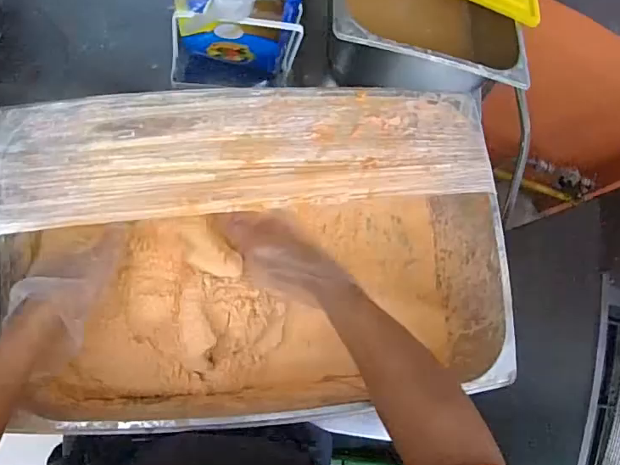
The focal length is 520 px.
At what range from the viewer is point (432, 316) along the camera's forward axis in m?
0.640

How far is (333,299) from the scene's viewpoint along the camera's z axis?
470 millimetres

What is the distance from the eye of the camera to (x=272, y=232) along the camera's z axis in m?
0.525

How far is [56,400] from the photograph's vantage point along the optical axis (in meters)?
0.455

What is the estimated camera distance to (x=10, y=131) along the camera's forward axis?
1.445ft

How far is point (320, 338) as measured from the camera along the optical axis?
2.081ft

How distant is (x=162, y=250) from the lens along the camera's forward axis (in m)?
0.539

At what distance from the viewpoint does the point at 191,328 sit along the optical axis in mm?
490

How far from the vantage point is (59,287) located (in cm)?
40.4

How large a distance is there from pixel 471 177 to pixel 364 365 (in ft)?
0.797

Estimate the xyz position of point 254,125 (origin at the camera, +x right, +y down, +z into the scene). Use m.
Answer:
(-0.052, -0.105, 0.502)

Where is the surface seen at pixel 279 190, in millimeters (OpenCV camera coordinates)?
(-29, -40, 497)

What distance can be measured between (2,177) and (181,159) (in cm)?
17.6

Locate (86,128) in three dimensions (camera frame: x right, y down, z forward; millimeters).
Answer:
(-211, -101, 459)
